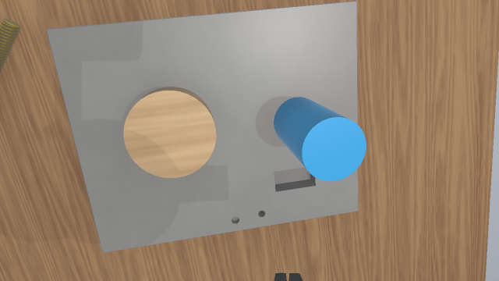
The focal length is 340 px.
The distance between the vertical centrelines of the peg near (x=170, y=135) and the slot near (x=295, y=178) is 9.3cm.
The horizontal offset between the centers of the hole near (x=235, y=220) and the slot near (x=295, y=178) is 5.2cm.
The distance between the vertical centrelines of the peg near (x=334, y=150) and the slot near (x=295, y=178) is 4.2cm.
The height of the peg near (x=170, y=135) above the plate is 1.8cm.
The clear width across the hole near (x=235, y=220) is 0.6cm.
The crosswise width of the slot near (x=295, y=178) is 1.6cm.
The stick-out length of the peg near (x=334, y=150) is 6.6cm.
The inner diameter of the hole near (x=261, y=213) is 0.5cm.
